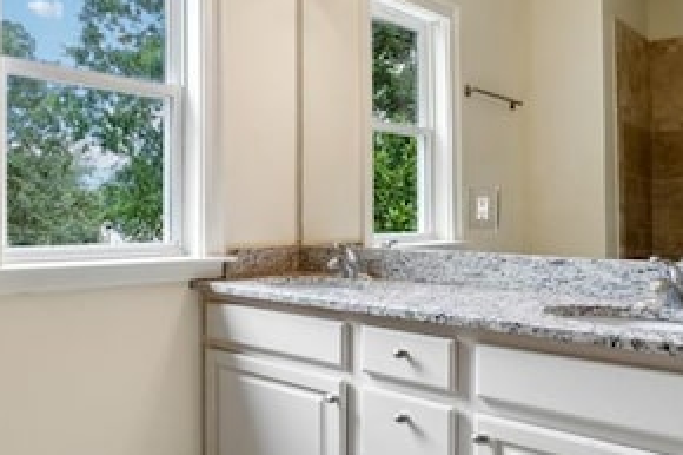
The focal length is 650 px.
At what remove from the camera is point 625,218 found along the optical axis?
6.58 feet

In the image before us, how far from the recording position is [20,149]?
64.3 inches

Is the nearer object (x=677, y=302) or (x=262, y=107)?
(x=677, y=302)

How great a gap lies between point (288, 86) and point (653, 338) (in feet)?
4.93

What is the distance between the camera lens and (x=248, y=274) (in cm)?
226

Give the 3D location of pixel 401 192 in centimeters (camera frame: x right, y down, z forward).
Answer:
(19, -13, 244)

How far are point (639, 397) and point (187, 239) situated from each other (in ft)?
4.24

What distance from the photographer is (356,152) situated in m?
2.48

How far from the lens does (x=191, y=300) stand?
2080 millimetres

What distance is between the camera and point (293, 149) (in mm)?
2470

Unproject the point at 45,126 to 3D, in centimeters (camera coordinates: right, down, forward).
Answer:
(-84, -29, 170)

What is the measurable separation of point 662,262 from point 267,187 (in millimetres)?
1175

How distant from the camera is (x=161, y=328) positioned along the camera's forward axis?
77.8 inches

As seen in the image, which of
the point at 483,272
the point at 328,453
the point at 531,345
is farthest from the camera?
the point at 483,272

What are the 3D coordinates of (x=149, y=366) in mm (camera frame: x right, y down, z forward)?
(-602, 436, 1943)

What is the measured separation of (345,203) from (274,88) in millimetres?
502

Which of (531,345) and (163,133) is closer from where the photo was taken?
(531,345)

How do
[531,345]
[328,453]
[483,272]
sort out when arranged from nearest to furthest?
[531,345], [328,453], [483,272]

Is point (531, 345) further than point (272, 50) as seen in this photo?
No

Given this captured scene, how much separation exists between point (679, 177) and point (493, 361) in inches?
30.9

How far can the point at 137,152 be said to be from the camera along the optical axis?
1.97 metres

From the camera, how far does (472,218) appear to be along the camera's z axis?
89.7 inches

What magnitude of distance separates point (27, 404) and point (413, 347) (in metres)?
1.03
